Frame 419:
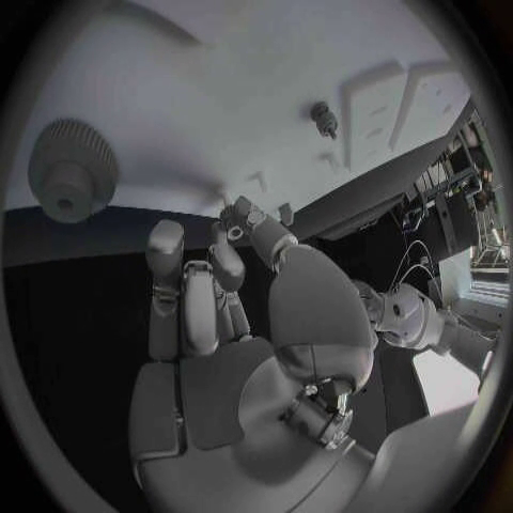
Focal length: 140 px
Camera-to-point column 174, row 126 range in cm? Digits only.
6.2
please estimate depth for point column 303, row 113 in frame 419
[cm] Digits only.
7.6
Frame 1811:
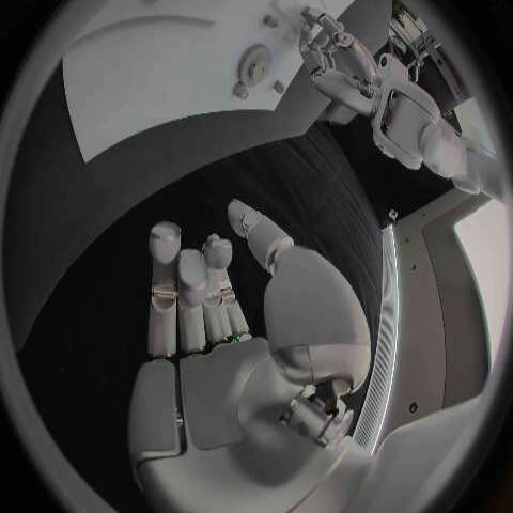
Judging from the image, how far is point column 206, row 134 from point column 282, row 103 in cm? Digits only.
24.1
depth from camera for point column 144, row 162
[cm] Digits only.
17.1
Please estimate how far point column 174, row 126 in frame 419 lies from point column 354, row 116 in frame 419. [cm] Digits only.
12.3
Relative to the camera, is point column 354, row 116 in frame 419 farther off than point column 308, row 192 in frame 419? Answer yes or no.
no
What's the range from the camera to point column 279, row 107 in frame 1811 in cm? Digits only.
31.9
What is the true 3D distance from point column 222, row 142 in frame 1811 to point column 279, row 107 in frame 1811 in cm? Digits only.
19.1
